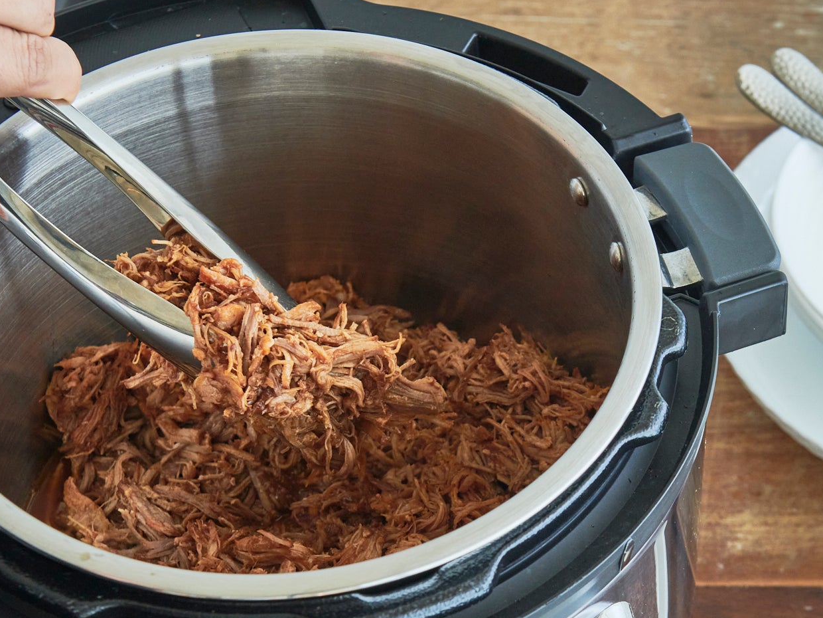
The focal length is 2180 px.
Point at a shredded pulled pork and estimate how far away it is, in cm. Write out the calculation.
Location: (298, 424)
Endpoints: (62, 434), (599, 402)
Size in the image = sqrt((599 - 62)^2 + (434 - 402)^2) = 538 px
Actual size: about 17.8 cm
Depth = focal length * actual size / size in the image = 2180 * 17.8 / 538 = 72.1 cm
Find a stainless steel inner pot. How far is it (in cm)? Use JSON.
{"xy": [303, 208], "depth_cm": 78.4}
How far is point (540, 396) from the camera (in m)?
0.731
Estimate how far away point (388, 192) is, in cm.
77.3
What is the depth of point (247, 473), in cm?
72.2
